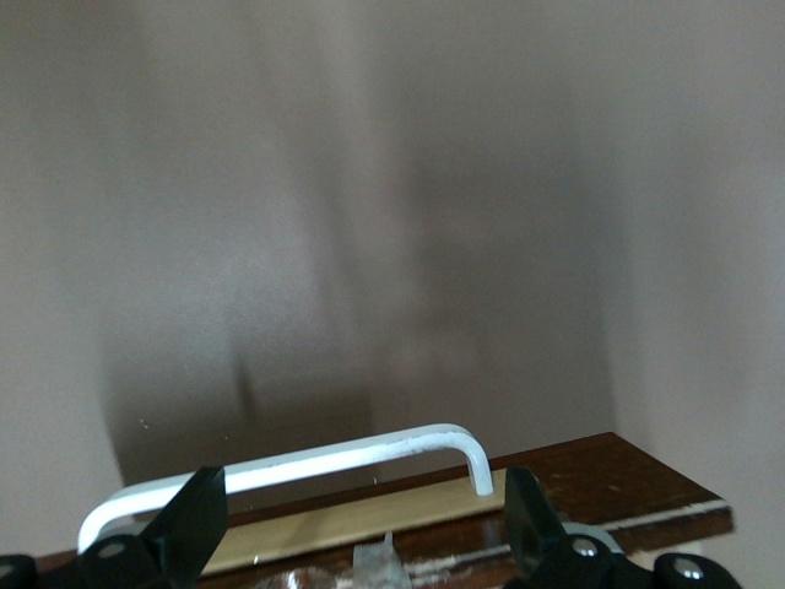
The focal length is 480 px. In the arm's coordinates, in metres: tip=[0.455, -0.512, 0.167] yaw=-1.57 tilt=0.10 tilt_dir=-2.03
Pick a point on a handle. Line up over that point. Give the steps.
Handle: at (271, 471)
Where the gripper would land: (363, 435)
Gap right in the picture ≈ -0.038 m
Gap up in the picture ≈ -0.013 m
Picture right, in the arm's axes = (cos(yaw), sin(yaw)) = (cos(-1.57), sin(-1.57)) = (0.001, -1.000)
Picture up, in the arm's axes = (-sin(yaw), cos(yaw)) = (1.000, 0.001)
Move = gap right * picture right + gap up * picture up = -0.038 * (0.001, -1.000) + (-0.013) * (1.000, 0.001) = (-0.013, 0.038) m
Goal = tip + move = (0.455, -0.512) + (-0.013, 0.038) = (0.442, -0.474) m
Length of the move = sqrt((-0.013)^2 + 0.038^2) = 0.040 m
Lined up before the move (within 0.02 m)? 0.040 >= 0.02, so no
